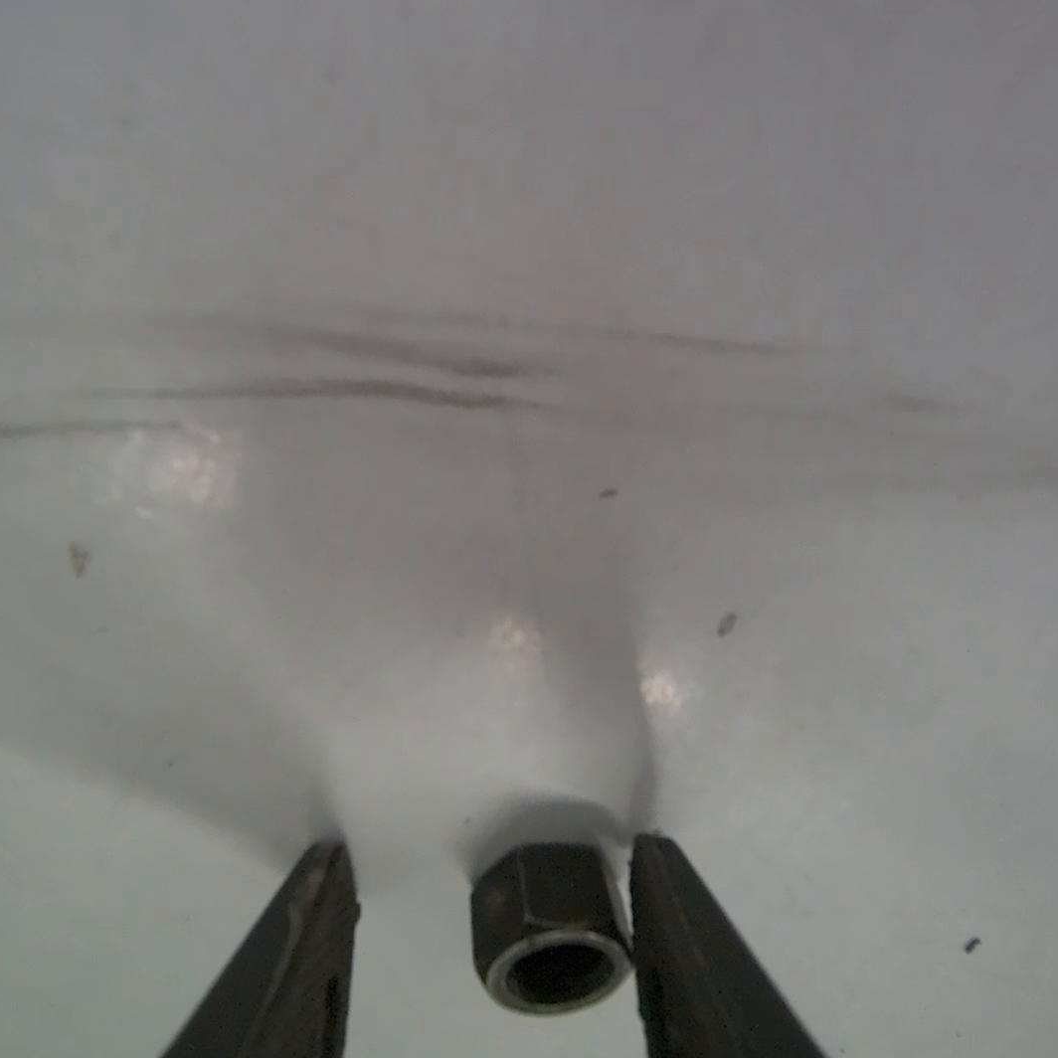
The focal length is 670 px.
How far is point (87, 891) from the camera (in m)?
0.09
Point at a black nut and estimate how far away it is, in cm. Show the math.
Pixel: (550, 923)
Opposite edges: (522, 845), (566, 1013)
Apparent span = sqrt((566 - 522)^2 + (1013 - 845)^2) = 174 px
True span: about 2.5 cm
Depth = focal length * true span / apparent span = 670 * 2.5 / 174 = 9.6 cm
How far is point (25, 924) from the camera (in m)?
0.09
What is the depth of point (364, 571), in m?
0.07
